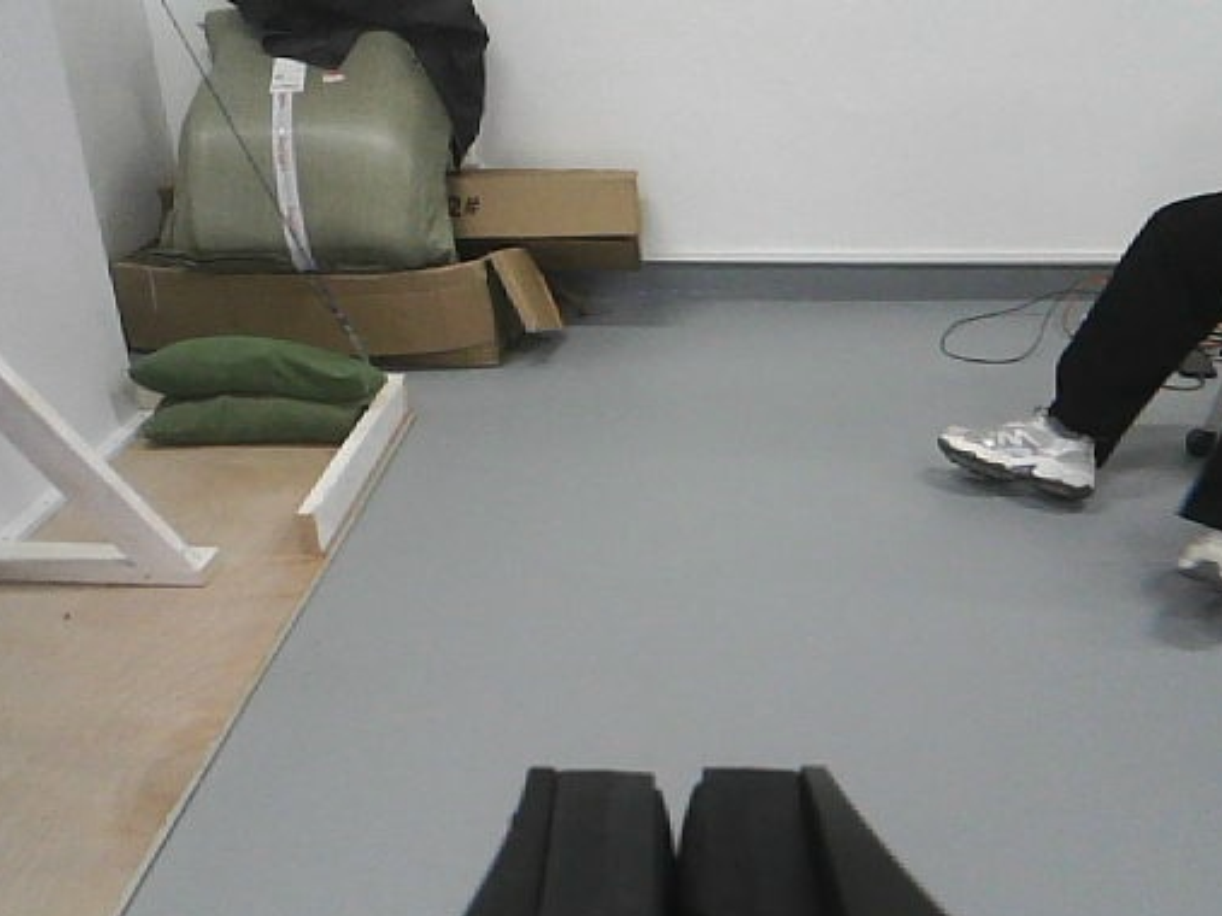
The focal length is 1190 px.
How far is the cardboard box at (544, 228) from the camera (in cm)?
288.5
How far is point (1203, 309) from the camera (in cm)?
207.4
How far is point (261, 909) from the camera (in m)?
1.338
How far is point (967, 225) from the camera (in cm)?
323.1
